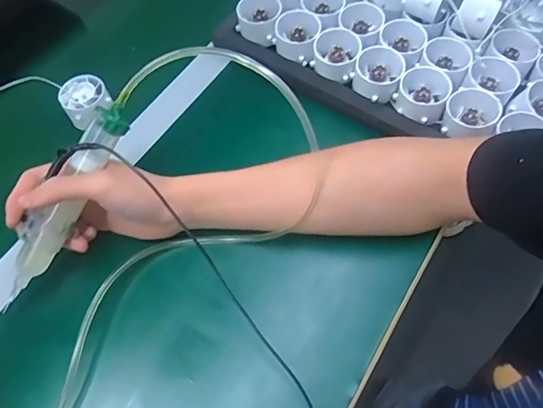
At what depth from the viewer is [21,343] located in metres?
0.389

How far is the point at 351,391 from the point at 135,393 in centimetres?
18.0

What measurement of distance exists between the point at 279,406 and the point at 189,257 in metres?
0.149

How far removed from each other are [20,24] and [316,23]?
0.430 meters

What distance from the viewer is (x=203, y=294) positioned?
1.365 ft

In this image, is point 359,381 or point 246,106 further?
point 246,106

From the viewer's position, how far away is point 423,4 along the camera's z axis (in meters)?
0.483

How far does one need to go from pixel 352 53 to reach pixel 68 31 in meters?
0.423

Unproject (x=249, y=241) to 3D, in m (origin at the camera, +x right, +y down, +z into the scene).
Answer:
(-0.020, 0.034, 0.425)

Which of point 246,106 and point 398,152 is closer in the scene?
point 398,152

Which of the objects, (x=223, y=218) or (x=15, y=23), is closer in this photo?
(x=223, y=218)

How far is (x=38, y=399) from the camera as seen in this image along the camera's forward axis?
1.243ft

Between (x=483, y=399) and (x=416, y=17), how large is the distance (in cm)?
38.2

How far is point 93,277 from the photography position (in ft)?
1.393

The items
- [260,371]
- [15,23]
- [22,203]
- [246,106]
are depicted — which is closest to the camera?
[22,203]

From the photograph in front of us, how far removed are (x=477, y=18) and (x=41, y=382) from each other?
52.2cm

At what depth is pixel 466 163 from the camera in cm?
36.9

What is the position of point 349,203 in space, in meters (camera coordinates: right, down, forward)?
(0.067, 0.000, 0.399)

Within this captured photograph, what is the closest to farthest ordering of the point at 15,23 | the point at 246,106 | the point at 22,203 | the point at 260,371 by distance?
1. the point at 22,203
2. the point at 260,371
3. the point at 246,106
4. the point at 15,23

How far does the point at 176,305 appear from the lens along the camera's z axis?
414mm

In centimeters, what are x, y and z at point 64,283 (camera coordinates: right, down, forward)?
(-18.4, 7.1, 41.5)

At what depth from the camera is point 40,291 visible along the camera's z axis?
1.336 feet

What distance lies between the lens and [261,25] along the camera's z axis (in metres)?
0.519
